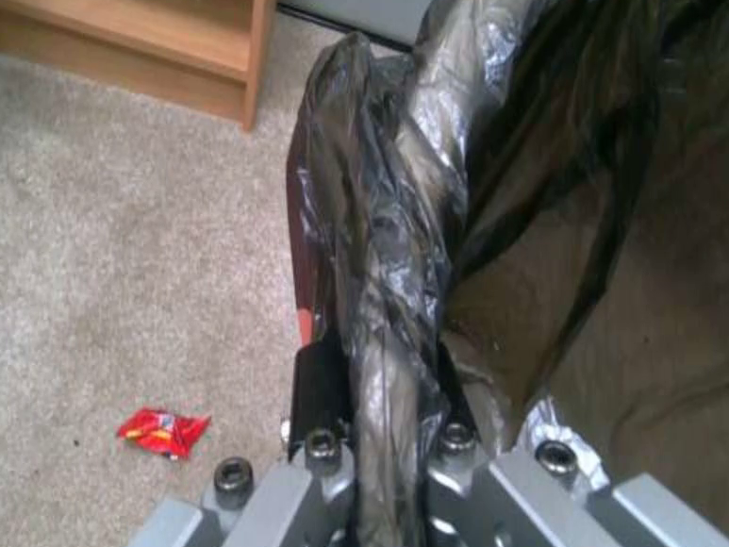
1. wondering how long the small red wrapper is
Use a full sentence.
End to end, the small red wrapper spans about 71mm.
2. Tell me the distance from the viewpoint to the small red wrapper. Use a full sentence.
The camera is separated from the small red wrapper by 433mm.
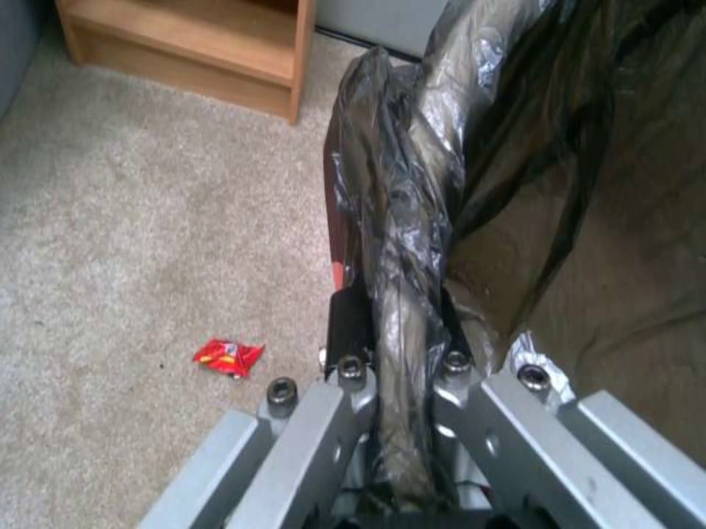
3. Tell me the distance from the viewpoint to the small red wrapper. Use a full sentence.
The camera is separated from the small red wrapper by 436mm.
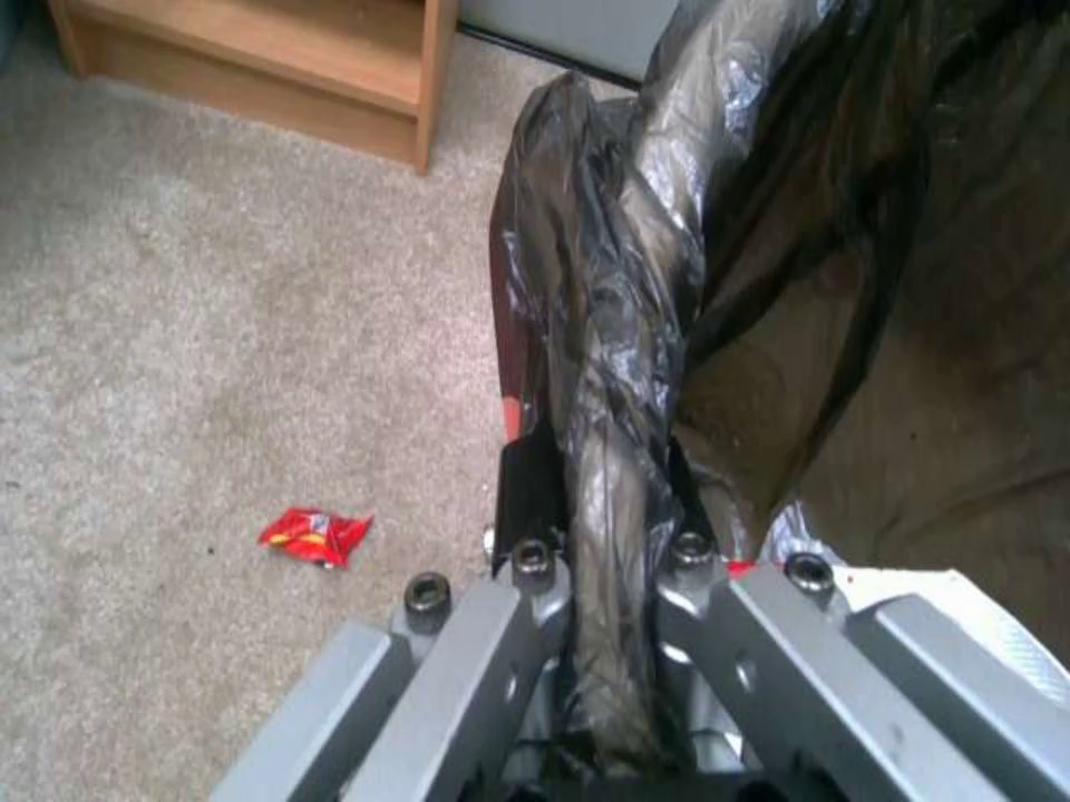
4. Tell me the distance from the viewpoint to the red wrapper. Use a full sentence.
The camera is separated from the red wrapper by 430mm.
